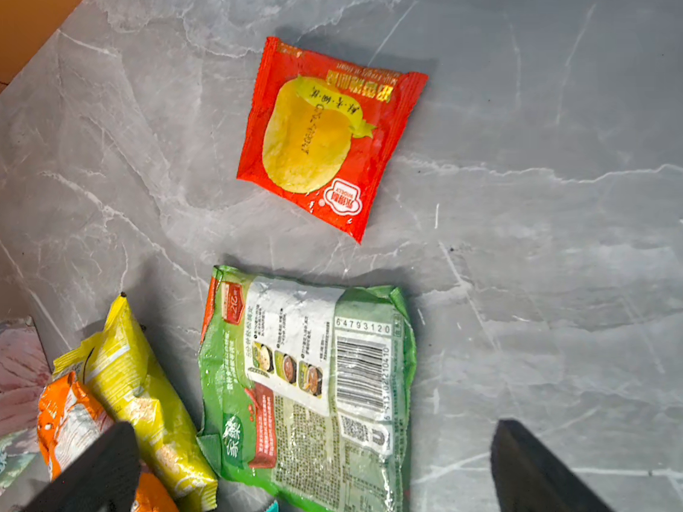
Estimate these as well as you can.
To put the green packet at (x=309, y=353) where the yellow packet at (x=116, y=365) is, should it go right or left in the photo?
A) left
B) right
A
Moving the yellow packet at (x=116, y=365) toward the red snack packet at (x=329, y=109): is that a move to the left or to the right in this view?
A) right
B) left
A
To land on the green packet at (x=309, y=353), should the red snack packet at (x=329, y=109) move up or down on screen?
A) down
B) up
A
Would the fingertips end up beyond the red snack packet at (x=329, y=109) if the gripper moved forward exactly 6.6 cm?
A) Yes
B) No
B
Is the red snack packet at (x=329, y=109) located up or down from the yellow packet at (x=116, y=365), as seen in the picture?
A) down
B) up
B
